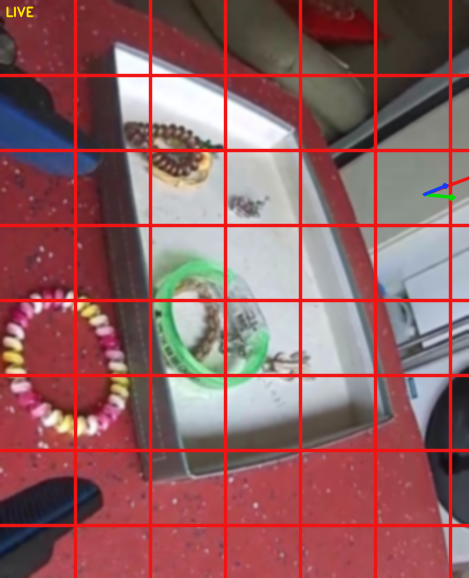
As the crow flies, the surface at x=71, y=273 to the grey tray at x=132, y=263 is 1.4 inches.
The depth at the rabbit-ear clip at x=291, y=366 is 12.0 inches.
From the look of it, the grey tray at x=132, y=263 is 8.6 inches from the camera.
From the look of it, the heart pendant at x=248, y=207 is 13.7 inches from the camera.
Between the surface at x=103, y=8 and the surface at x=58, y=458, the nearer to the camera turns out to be the surface at x=58, y=458.
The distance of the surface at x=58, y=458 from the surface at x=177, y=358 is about 3.1 inches.
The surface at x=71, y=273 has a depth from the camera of 8.8 inches.
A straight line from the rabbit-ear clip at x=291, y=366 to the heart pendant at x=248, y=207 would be 5.1 inches long.
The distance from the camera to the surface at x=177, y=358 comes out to 8.8 inches.
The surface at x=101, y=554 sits 6.6 inches from the camera.
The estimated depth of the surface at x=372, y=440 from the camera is 14.0 inches.
